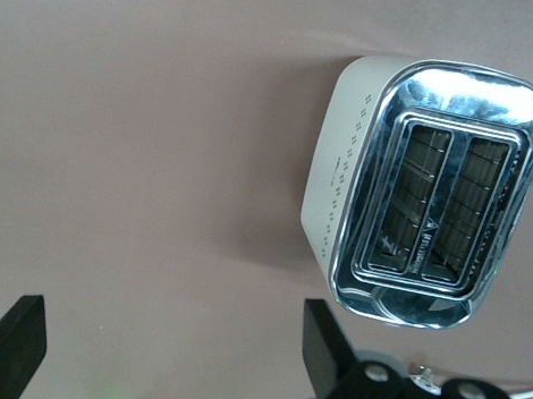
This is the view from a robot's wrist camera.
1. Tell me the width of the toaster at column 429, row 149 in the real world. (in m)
0.210 m
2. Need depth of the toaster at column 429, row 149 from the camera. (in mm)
396 mm
